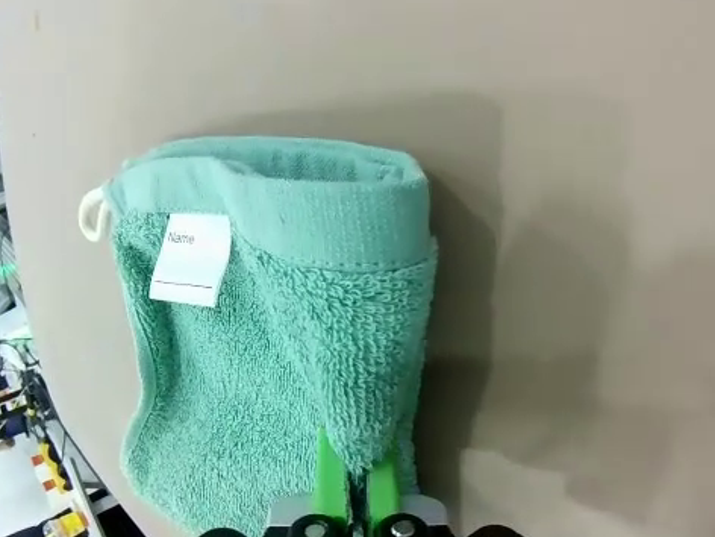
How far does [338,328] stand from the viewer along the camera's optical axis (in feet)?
0.400

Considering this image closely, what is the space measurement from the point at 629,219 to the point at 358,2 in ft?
0.291

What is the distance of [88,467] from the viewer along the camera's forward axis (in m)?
1.877

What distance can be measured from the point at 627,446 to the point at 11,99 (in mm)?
595

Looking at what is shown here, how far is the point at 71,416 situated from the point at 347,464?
59.9cm

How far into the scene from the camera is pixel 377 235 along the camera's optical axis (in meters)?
0.116

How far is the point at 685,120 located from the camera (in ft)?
0.285

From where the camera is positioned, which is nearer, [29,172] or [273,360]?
[273,360]

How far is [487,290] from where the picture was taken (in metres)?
0.130

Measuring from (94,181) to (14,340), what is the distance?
1.499m

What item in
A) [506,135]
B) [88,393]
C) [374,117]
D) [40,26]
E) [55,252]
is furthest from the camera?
[88,393]

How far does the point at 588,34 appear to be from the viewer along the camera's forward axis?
0.315 ft

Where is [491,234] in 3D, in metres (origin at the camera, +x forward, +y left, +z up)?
(0.125, -0.031, 0.008)

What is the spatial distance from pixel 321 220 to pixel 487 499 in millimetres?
93

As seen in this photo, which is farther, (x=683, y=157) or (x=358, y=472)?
(x=358, y=472)

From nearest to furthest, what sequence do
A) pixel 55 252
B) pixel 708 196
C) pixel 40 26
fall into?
pixel 708 196
pixel 40 26
pixel 55 252

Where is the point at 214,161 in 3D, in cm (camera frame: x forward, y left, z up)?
(16.6, 4.5, 3.4)

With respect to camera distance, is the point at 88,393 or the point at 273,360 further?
the point at 88,393

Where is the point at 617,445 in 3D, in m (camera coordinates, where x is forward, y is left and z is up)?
(0.112, -0.060, -0.040)

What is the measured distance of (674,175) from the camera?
0.091 metres

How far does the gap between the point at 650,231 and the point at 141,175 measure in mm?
166

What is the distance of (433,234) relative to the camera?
138 mm

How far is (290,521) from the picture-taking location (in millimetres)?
100
